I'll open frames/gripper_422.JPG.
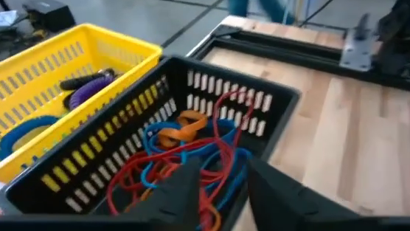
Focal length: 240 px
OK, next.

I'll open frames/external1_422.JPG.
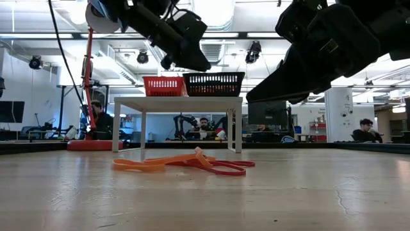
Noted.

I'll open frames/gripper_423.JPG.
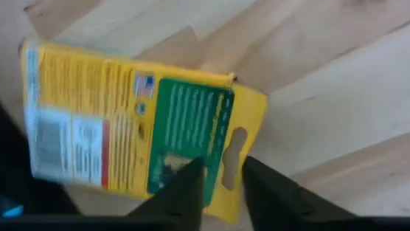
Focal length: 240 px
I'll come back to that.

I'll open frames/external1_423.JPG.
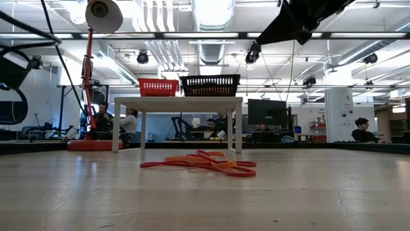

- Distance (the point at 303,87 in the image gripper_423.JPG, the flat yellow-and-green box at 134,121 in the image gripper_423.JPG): 83 mm
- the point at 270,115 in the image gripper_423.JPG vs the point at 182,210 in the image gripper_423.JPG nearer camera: The point at 182,210 in the image gripper_423.JPG
